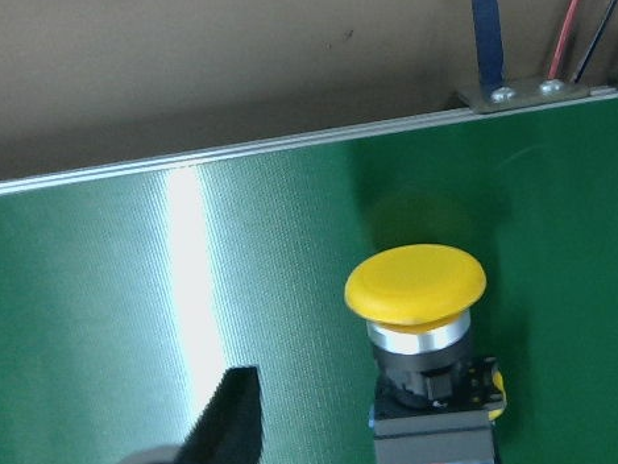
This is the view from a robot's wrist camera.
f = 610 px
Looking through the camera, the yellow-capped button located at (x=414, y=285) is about 16.8 cm away.
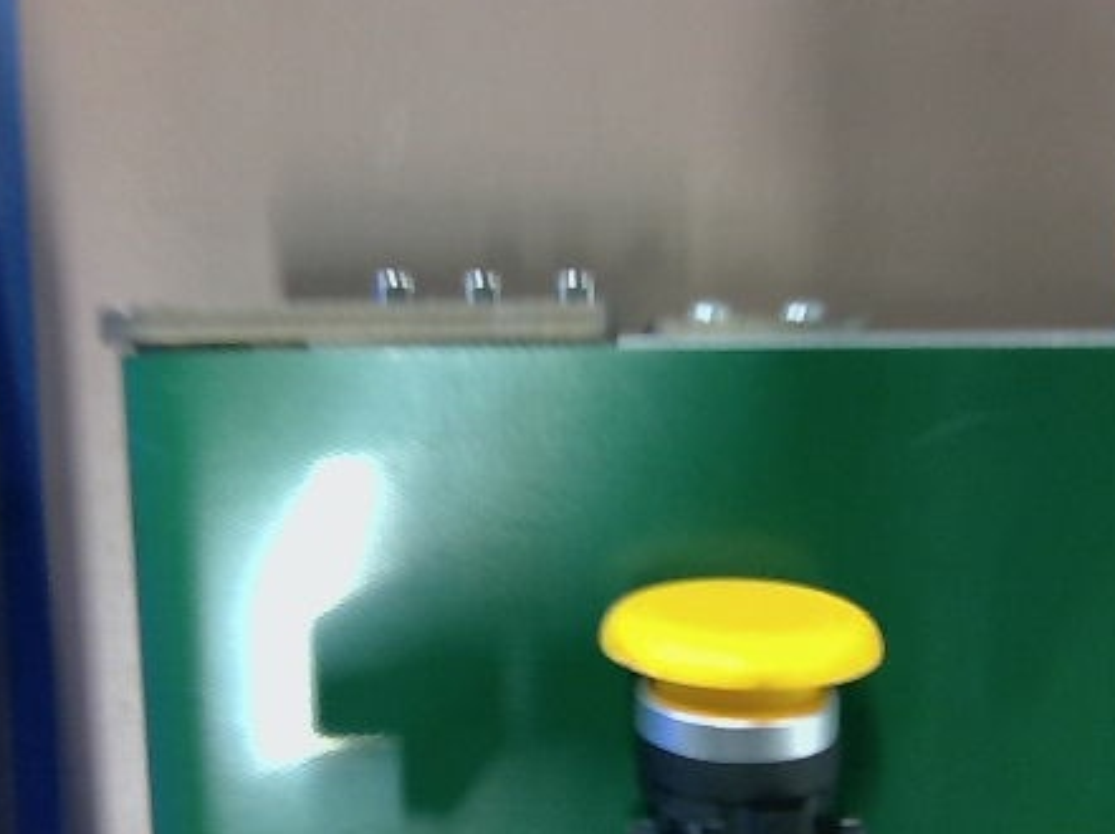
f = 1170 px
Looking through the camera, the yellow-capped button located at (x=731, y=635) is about 17.4 cm away.
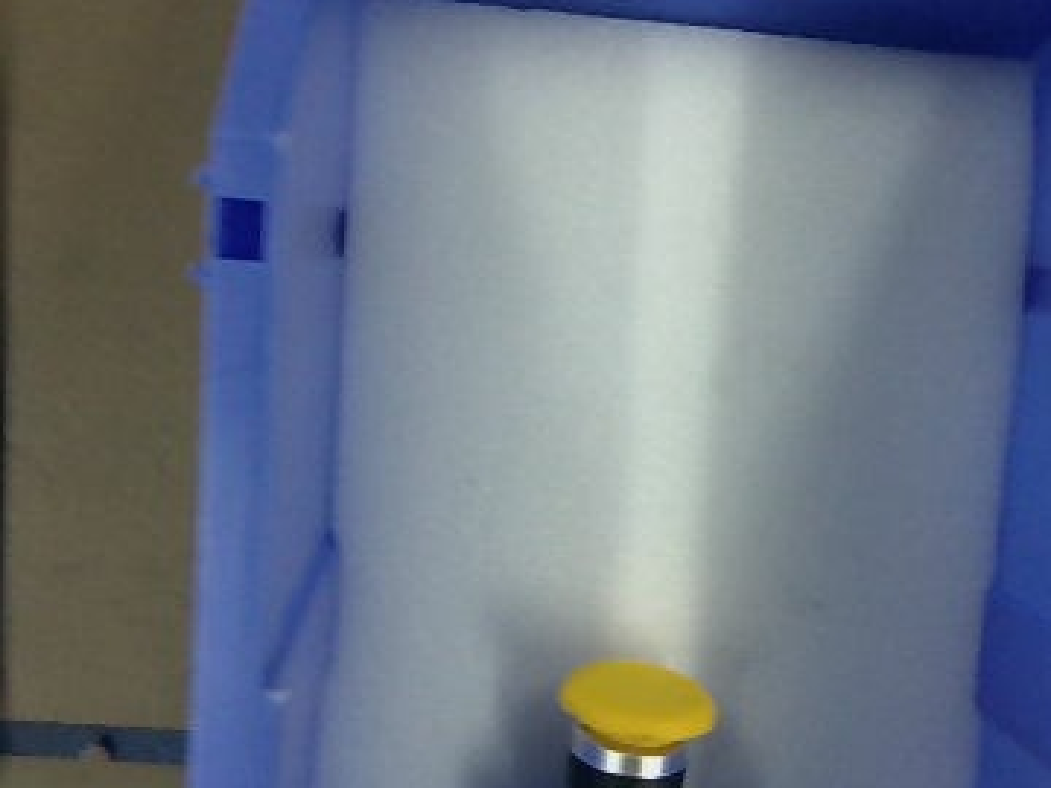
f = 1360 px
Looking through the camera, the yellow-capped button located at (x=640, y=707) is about 32.6 cm away.
